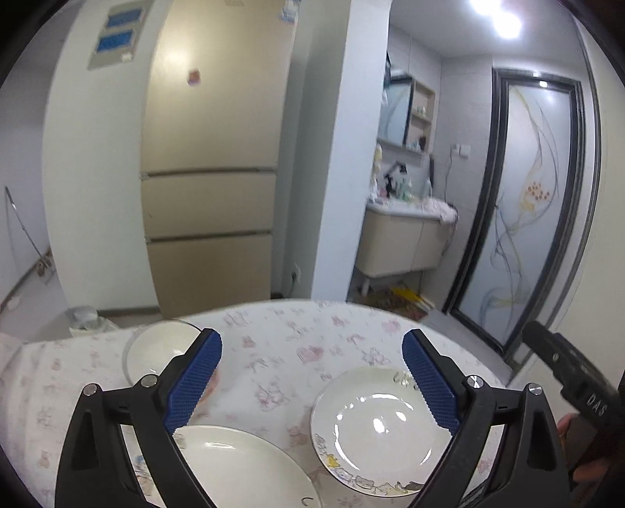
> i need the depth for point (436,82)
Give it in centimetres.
141.7
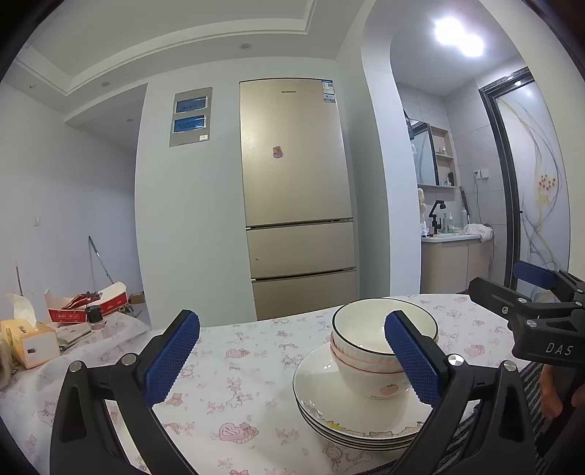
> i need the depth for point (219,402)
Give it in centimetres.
23.5
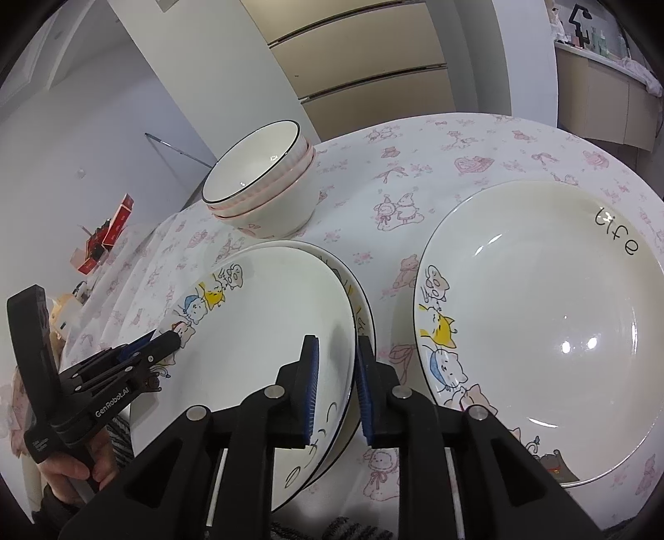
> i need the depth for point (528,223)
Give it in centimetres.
15.1
